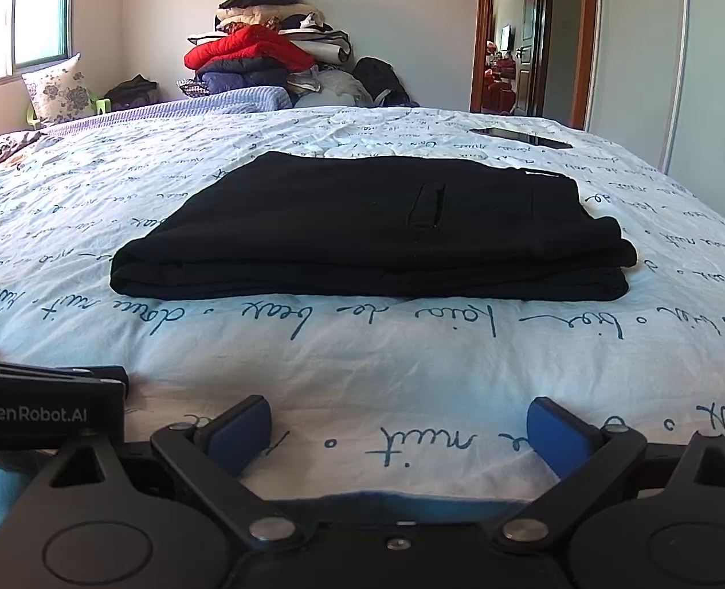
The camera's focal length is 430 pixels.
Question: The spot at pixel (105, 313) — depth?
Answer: 0.193 m.

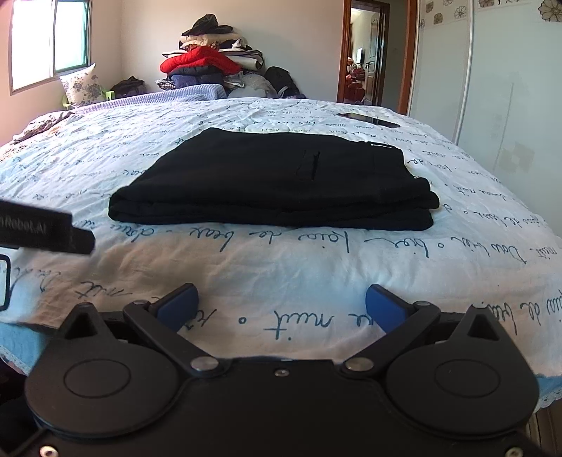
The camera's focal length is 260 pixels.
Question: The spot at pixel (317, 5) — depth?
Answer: 1.950 m.

